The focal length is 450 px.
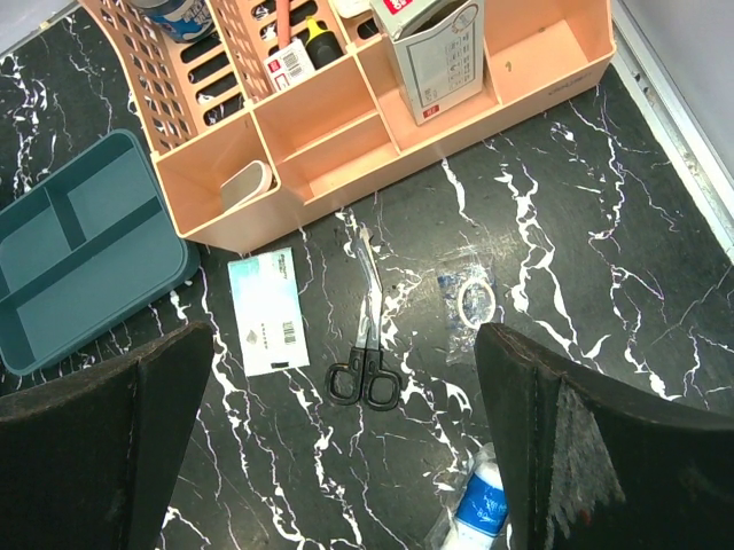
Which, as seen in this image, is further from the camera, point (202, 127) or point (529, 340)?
point (202, 127)

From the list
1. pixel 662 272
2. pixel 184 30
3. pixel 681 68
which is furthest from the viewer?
pixel 184 30

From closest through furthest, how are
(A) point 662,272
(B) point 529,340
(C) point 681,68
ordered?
(B) point 529,340, (A) point 662,272, (C) point 681,68

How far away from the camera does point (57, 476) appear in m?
0.07

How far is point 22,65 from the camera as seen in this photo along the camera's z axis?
47.8 cm

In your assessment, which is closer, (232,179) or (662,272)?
(662,272)

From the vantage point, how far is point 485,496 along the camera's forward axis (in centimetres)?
30.8

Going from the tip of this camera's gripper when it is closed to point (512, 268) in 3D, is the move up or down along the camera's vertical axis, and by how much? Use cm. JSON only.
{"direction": "up", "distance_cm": 2.5}

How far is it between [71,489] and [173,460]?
0.141 ft

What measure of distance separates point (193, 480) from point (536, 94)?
41.7 cm

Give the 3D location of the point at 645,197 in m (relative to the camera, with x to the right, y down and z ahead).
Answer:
(0.205, -0.060, 0.330)

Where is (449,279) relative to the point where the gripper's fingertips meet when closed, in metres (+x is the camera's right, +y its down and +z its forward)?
(0.070, -0.017, 0.197)

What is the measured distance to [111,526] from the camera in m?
0.09

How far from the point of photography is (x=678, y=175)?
0.33 meters

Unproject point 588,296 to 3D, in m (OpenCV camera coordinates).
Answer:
(0.164, 0.013, 0.333)

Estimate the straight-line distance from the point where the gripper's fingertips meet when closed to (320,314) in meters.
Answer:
0.23

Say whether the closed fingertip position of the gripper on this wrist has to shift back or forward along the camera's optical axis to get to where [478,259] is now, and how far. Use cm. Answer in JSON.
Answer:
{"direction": "forward", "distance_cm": 19.1}

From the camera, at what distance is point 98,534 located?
0.08 m

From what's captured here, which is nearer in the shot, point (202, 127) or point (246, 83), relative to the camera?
point (246, 83)

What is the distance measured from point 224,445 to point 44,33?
1.539ft

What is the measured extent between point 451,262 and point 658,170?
16.6 cm

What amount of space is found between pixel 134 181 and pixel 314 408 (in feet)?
0.90

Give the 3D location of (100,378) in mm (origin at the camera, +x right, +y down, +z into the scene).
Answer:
(-54, 20, 91)

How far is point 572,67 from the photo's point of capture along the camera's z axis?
0.35m

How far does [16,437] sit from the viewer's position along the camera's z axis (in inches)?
2.48

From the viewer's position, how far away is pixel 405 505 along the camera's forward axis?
13.76 inches

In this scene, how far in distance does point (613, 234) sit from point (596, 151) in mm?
64
